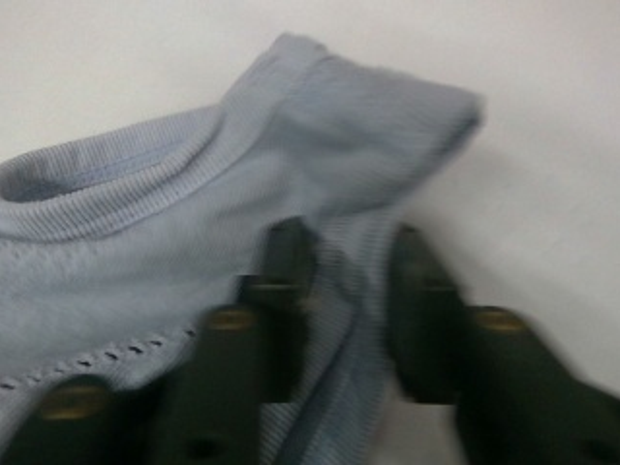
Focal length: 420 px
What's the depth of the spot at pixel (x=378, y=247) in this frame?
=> ~99 mm
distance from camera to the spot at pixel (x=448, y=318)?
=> ~79 mm
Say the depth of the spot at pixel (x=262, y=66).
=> ~106 mm
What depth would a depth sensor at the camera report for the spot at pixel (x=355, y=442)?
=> ~85 mm
